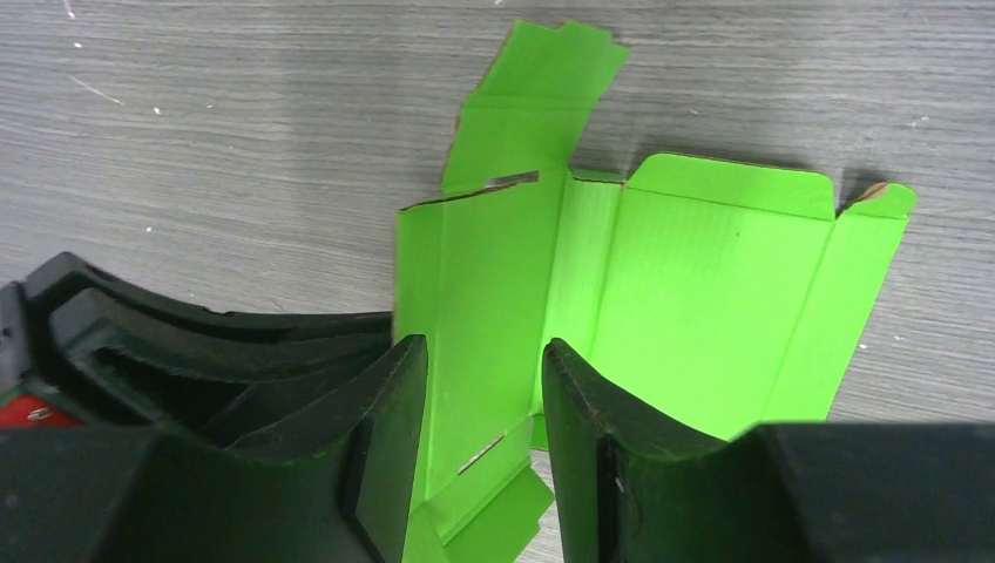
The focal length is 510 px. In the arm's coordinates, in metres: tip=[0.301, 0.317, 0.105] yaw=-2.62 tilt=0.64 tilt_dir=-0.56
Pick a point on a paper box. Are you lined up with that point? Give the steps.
Paper box: at (692, 266)
Where the gripper would land, going straight down: (530, 291)
Offset right in the picture ≈ 0.061 m
Offset up in the picture ≈ 0.008 m
Picture right, in the arm's axes = (cos(yaw), sin(yaw)) = (cos(-2.62), sin(-2.62)) = (-0.867, -0.498)
Picture up, in the arm's axes = (-sin(yaw), cos(yaw)) = (0.498, -0.867)
Move = offset right · picture right + offset up · picture up = 0.061 · (-0.867, -0.498) + 0.008 · (0.498, -0.867) = (-0.049, -0.037) m
Goal = tip + move = (0.301, 0.317) + (-0.049, -0.037) = (0.252, 0.280) m
Length of the move = √((-0.049)² + (-0.037)²) = 0.061 m
Lined up (within 0.02 m)? 0.061 ≥ 0.02, so no
